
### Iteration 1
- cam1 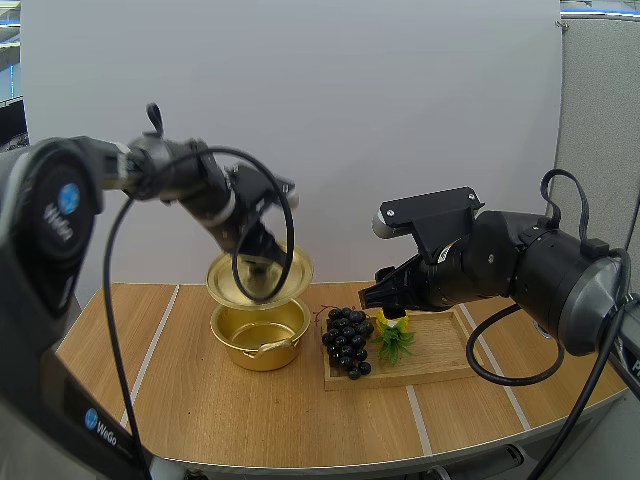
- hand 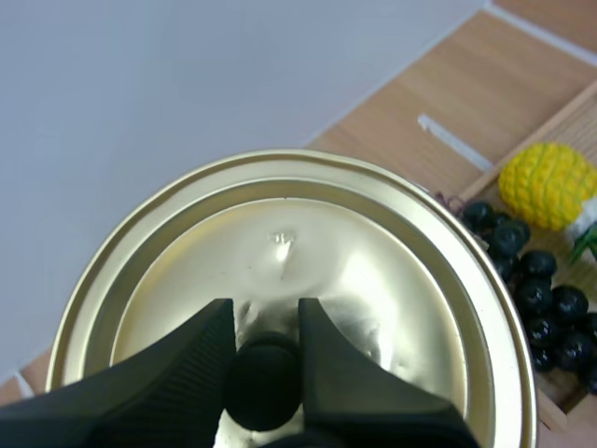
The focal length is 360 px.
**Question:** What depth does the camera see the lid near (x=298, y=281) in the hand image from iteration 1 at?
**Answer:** about 141 mm


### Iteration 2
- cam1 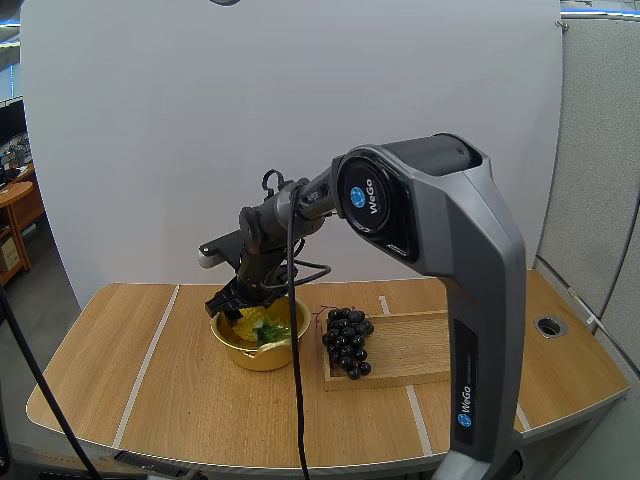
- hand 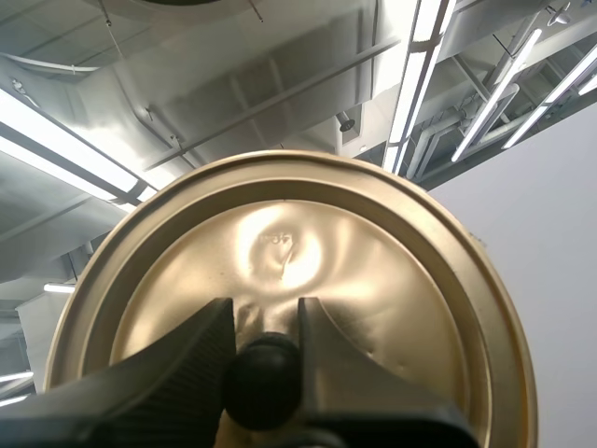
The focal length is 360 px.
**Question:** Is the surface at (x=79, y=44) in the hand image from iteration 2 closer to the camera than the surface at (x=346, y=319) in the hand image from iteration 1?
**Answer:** no

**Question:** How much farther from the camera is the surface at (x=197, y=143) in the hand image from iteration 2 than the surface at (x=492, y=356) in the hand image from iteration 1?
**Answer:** 1887 mm

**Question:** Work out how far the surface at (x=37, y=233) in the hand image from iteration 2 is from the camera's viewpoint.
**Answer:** about 2119 mm

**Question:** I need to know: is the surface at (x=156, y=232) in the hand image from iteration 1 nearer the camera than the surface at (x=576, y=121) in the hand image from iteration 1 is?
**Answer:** yes

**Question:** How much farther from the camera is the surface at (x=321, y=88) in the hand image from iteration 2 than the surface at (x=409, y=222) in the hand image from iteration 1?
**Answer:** 1867 mm

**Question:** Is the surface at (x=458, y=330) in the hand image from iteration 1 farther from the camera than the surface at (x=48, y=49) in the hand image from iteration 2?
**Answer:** no

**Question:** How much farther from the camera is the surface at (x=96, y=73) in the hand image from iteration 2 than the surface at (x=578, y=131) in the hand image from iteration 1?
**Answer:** 1176 mm

